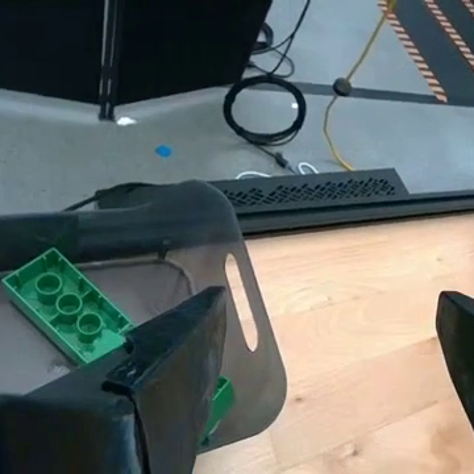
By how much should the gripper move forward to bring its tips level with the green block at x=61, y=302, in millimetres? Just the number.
116
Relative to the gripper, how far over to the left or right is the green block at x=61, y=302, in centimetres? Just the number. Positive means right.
-14.2
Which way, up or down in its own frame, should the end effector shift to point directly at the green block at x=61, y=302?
down
